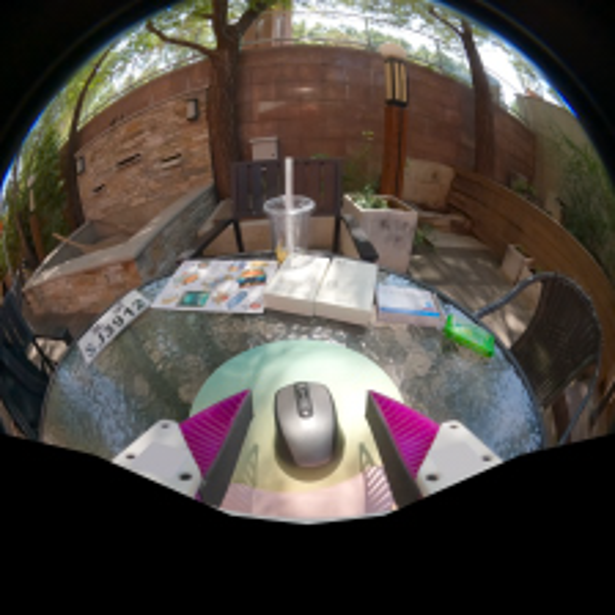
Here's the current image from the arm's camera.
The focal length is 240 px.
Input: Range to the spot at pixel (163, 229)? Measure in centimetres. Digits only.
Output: 153.0
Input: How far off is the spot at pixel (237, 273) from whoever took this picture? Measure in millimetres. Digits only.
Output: 424
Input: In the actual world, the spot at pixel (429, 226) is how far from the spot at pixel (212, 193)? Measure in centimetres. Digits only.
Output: 269.7
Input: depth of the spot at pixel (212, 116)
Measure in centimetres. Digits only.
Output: 192.5
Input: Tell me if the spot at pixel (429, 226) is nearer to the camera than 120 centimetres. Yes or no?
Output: No.
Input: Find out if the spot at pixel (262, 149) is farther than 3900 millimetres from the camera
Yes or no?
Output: No.
